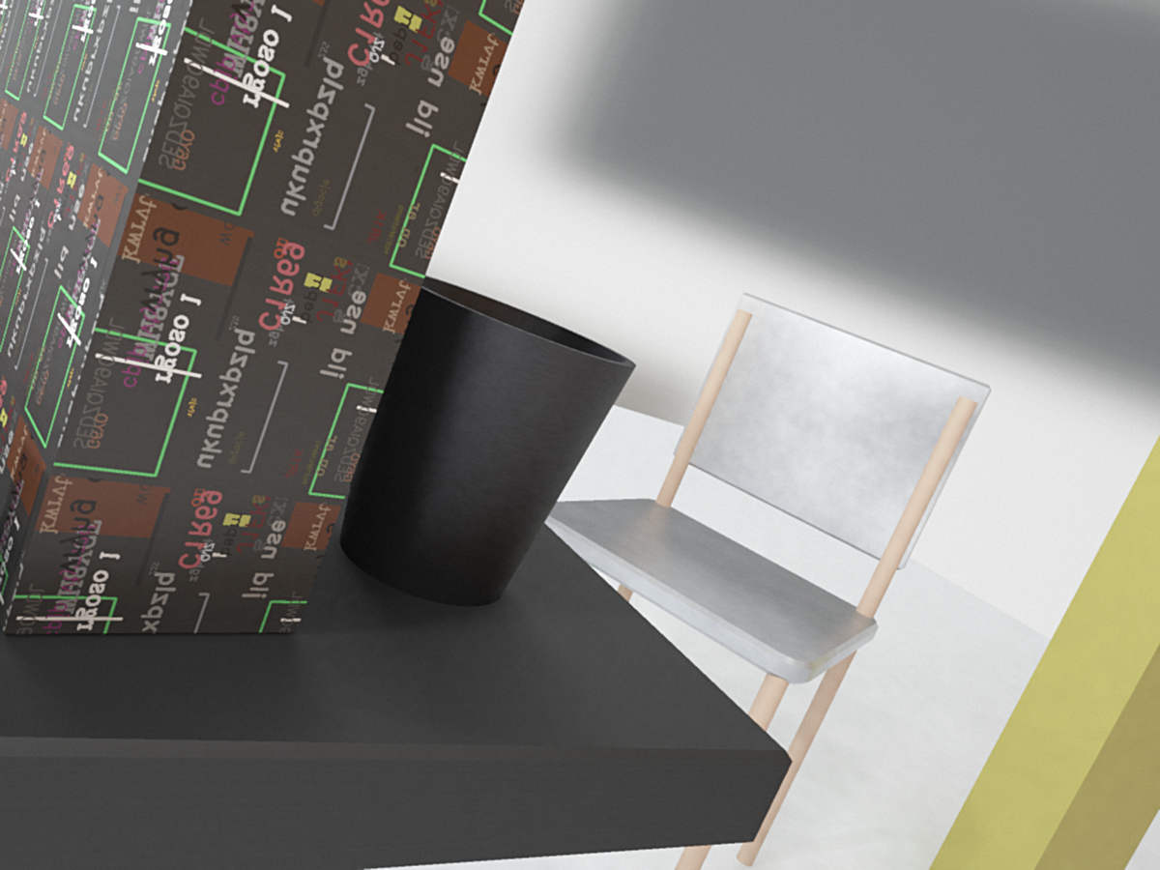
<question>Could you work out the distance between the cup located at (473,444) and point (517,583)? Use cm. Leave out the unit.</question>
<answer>7.0</answer>
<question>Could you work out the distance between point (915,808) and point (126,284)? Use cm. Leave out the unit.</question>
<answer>208.1</answer>
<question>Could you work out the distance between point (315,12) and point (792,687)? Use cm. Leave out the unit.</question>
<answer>233.3</answer>
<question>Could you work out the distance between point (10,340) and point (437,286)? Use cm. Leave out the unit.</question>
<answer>11.6</answer>
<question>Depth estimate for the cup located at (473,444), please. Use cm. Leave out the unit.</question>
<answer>22.6</answer>
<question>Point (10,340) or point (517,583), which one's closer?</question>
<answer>point (10,340)</answer>
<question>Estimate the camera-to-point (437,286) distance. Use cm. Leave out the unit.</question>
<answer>26.9</answer>
